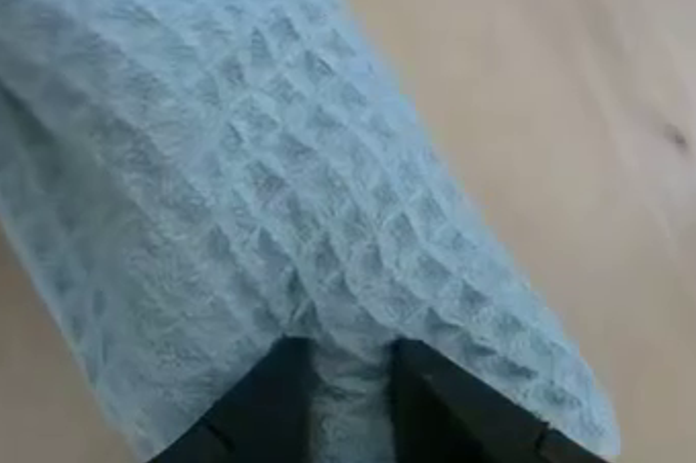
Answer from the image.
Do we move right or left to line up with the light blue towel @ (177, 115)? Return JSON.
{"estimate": "left"}

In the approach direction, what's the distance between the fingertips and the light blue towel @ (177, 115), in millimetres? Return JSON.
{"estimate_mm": 6}

